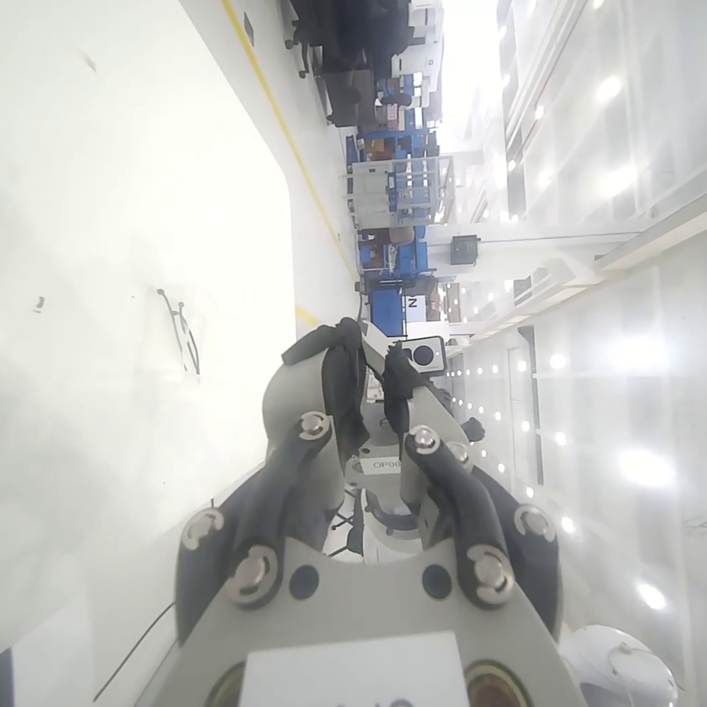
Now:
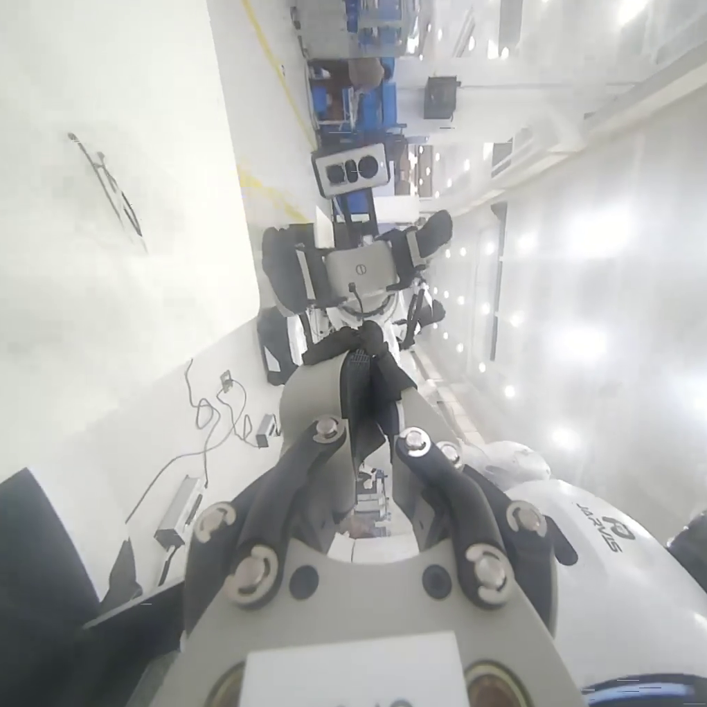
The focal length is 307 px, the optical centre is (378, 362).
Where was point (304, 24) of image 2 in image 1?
[357, 209]
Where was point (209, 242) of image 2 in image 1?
[258, 370]
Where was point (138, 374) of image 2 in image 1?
[154, 517]
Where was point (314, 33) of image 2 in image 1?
[364, 214]
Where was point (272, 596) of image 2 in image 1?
on the gripper
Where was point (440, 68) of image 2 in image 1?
[462, 230]
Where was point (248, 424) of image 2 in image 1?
hidden
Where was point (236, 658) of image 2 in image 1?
on the gripper
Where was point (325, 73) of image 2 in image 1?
[370, 237]
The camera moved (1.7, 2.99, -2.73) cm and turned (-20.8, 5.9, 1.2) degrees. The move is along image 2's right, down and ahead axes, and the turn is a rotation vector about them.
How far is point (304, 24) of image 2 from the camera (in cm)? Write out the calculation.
In image 1: (357, 209)
Lens distortion: small
Corrected for the turn = (357, 209) rotated by (20.8, -5.9, -1.2) degrees = (307, 26)
Parallax in x = 307 - 304 = 3 px, too small to triangulate
Depth by eye ≈ 402.2 cm
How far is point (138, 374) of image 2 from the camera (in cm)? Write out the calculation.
In image 1: (154, 517)
Lens distortion: small
Corrected for the turn = (154, 517) rotated by (20.8, -5.9, -1.2) degrees = (133, 405)
Parallax in y = 405 - 374 = 31 px
Pixels from centre = 405 - 362 = 43 px
Depth = (focal length * move down - pixels from centre * move ahead) / parallax = (307 * 2.99 - 43 * (-2.73)) / 31 = (917.93 - (-117.39)) / 31 = 1035.32 / 31 = 33.4 cm
